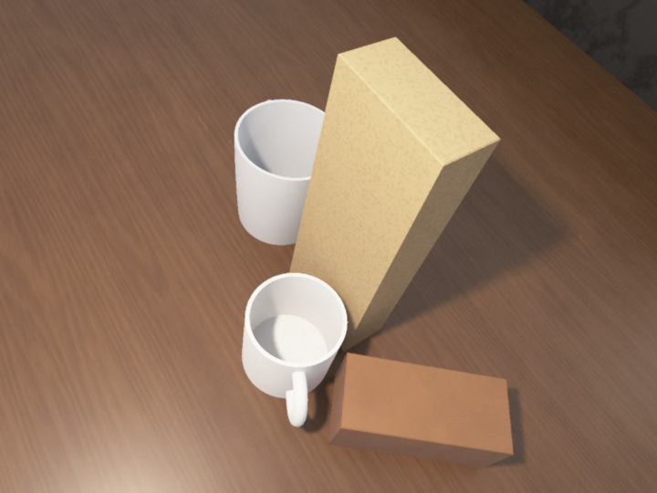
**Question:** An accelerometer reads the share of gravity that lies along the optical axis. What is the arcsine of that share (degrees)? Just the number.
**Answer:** 56

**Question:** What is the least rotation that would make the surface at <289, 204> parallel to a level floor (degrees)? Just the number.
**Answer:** 87

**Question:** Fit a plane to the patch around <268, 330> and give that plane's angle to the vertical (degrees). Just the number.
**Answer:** 90

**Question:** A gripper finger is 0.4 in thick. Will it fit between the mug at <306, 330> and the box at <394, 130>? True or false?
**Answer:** false

